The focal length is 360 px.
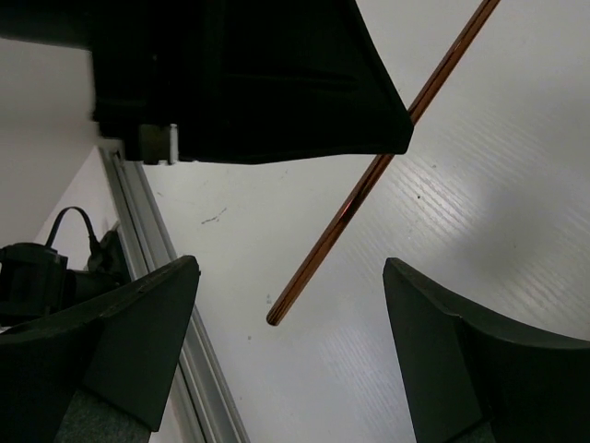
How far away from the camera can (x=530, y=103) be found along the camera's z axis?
23.6 cm

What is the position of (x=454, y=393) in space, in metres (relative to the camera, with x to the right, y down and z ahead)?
(0.034, 0.039, 0.080)

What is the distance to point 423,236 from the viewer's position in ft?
0.844

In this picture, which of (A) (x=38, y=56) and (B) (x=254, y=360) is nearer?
(B) (x=254, y=360)

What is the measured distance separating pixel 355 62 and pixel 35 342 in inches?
4.12

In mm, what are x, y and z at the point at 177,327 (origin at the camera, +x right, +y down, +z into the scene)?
(-44, 38, 127)

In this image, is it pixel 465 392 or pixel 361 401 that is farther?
pixel 361 401

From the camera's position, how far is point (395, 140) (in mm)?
130

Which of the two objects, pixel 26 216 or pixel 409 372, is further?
pixel 26 216

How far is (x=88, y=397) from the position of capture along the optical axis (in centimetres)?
7.6

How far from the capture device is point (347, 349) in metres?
0.270

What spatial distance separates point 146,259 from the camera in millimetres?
462

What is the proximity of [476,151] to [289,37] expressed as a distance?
0.643ft

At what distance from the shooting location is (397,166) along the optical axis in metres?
0.283

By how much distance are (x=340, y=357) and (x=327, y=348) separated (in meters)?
0.013

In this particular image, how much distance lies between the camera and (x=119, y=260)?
0.477 metres

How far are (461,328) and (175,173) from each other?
44.7 cm

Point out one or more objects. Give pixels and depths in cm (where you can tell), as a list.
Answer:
- held chopstick (350, 208)
- aluminium rail (161, 240): 45.2 cm
